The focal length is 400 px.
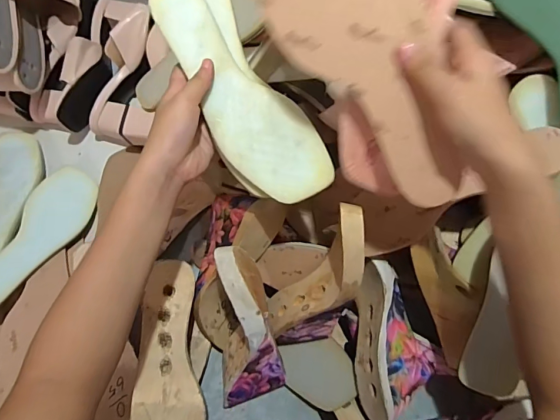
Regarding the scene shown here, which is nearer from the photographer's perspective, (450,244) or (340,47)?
(340,47)

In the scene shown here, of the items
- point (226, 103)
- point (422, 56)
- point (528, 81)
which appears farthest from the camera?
point (528, 81)

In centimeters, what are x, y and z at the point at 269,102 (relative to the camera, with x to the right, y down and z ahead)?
(-1.0, -10.3, 38.5)

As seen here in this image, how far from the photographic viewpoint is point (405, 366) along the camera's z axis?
1.519 ft

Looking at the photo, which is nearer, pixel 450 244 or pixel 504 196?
pixel 504 196

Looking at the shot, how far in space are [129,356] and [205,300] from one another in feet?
0.447

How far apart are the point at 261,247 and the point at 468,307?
0.819 feet

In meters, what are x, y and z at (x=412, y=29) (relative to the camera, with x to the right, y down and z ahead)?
(0.100, -0.138, 0.309)

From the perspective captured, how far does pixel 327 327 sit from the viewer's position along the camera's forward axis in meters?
0.497

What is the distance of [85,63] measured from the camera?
569 millimetres

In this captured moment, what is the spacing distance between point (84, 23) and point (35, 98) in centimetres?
13.5

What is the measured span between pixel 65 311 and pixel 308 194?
0.236m

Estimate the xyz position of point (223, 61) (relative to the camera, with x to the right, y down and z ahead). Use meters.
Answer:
(-0.054, -0.141, 0.380)

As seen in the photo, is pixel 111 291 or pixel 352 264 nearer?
pixel 111 291

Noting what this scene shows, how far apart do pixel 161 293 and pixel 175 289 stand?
1.7cm

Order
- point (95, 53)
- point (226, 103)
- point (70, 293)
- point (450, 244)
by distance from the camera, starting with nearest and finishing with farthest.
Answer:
point (70, 293), point (226, 103), point (450, 244), point (95, 53)

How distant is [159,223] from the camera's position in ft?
1.176

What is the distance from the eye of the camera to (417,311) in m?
0.529

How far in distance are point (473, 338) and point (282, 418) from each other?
0.902 ft

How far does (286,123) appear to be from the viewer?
38.6 cm

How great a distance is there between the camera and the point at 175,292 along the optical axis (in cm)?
49.0

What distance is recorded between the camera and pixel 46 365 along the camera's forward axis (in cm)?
30.9
